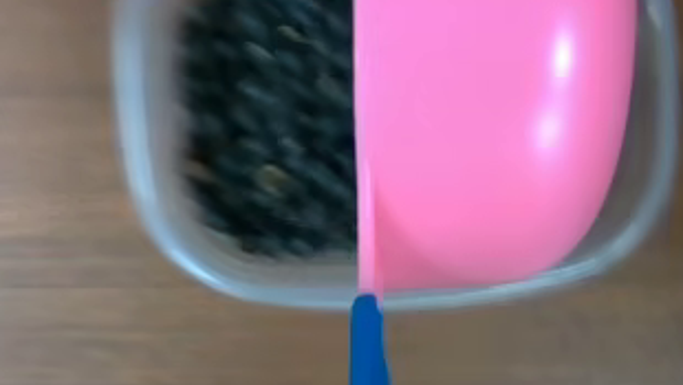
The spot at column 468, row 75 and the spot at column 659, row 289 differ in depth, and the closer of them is the spot at column 468, row 75.
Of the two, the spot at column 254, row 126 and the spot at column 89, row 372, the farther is the spot at column 89, row 372.
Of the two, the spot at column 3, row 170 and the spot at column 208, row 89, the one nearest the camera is the spot at column 208, row 89.
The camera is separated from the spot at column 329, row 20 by 9 inches.
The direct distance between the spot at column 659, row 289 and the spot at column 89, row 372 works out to 9 inches.
